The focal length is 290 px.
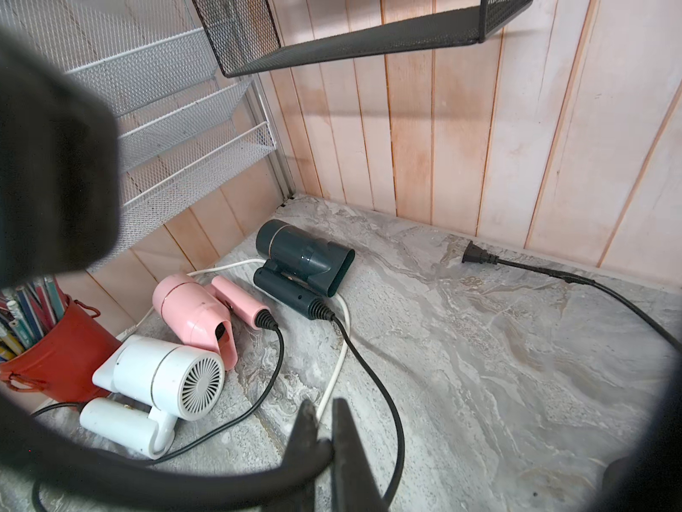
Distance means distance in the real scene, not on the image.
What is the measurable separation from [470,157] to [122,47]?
498 millimetres

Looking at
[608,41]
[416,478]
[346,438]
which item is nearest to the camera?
[346,438]

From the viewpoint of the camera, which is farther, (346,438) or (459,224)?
(459,224)

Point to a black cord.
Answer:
(228, 425)

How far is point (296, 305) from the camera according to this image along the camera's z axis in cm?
38.1

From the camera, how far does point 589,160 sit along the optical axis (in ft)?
1.083

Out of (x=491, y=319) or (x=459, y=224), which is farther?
(x=459, y=224)

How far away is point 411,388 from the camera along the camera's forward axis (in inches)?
11.72

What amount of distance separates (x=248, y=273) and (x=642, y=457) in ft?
1.572

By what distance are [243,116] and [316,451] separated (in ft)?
1.840

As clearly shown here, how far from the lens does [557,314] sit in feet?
1.049

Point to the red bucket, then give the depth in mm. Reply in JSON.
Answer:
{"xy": [62, 355], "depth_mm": 317}

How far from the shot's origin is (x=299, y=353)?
35.4 cm

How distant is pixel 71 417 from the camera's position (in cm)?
35.5

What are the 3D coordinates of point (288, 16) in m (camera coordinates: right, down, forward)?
(-0.082, -0.344, 0.434)

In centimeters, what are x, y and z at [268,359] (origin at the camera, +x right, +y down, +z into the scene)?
(-9.3, 12.2, 35.6)

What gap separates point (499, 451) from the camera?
0.248 m

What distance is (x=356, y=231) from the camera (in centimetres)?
49.9

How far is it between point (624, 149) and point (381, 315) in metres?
0.301
